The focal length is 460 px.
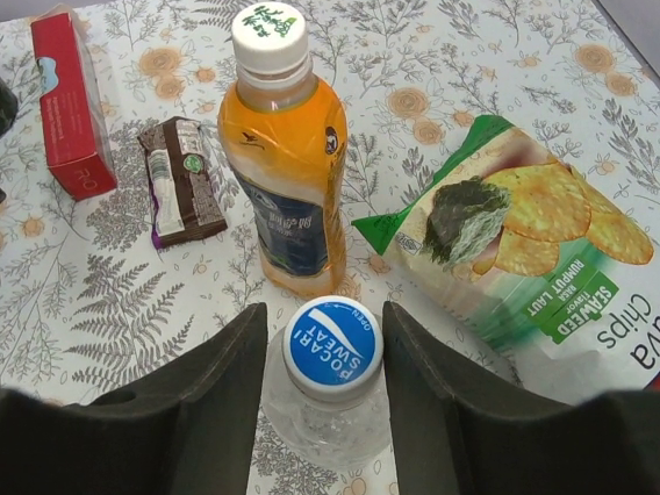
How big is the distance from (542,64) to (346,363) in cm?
45.5

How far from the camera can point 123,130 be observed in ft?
1.45

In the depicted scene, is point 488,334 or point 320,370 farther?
point 488,334

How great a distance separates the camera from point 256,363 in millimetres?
125

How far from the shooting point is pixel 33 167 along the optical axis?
1.397 ft

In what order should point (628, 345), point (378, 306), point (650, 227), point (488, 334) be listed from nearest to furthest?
point (628, 345) → point (488, 334) → point (378, 306) → point (650, 227)

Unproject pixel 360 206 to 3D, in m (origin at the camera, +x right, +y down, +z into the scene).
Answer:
(0.027, -0.035, 0.396)

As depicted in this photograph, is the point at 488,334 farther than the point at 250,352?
Yes

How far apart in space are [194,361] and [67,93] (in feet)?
1.32

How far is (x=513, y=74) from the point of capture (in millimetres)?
459

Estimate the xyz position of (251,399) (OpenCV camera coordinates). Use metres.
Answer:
(-0.020, 0.039, 0.117)

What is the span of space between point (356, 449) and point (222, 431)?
0.09 metres

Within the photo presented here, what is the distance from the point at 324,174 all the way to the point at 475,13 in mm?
394

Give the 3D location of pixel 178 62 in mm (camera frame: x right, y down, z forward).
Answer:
(-160, -196, 482)

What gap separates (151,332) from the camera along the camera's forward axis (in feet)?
1.15

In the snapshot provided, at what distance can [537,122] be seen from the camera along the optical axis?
16.99 inches

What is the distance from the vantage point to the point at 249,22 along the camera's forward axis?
17.7 centimetres

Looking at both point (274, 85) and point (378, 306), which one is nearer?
point (274, 85)

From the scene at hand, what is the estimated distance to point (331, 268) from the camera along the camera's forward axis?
0.32 meters

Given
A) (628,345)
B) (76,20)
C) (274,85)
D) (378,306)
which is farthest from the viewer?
(76,20)

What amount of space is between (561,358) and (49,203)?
42.5 cm

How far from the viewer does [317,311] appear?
133 millimetres

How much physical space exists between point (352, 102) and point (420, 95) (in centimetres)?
6.7
